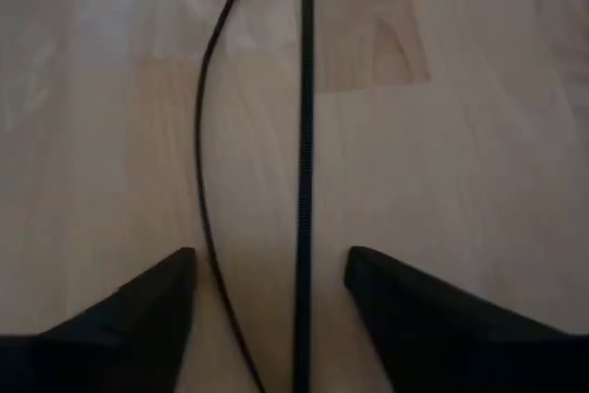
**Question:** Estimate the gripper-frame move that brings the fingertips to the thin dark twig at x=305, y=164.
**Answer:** right 0.008 m, up 0.029 m, forward 0.007 m

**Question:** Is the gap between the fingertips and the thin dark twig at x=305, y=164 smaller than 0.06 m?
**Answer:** yes

